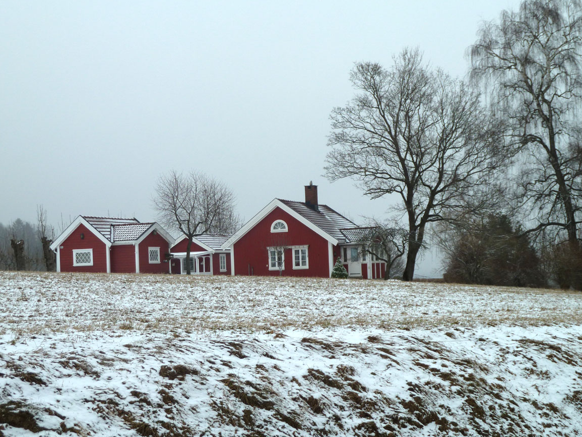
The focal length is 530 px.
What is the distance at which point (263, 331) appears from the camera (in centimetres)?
871

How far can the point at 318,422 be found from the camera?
6.11 meters

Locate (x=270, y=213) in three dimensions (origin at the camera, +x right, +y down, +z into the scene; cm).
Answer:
(-133, -33, 3477)

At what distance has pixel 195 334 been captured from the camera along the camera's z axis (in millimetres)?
8230

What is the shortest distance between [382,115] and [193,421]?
27.9 m

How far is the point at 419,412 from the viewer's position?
6755mm

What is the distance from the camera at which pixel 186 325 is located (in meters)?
9.56

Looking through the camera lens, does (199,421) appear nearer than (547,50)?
Yes

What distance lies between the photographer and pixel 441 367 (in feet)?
25.9

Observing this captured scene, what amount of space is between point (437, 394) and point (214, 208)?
183ft

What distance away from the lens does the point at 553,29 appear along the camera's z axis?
27.2m

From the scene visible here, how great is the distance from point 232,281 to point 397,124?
50.3 feet

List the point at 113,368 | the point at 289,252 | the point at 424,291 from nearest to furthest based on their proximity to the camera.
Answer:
the point at 113,368 < the point at 424,291 < the point at 289,252

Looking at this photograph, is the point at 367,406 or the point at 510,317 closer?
the point at 367,406

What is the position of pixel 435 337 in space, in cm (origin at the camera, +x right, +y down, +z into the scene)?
(250, 207, 915)

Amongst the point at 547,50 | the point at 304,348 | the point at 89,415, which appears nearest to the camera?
the point at 89,415

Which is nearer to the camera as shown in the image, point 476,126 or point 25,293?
point 25,293

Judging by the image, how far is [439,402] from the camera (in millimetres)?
7054

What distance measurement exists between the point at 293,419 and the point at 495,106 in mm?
25788

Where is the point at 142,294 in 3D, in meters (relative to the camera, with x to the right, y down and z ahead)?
(-4.53, 2.30, 16.00)

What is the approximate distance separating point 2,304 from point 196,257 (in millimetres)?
30034

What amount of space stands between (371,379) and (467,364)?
203 cm

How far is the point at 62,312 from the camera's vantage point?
11.8 meters
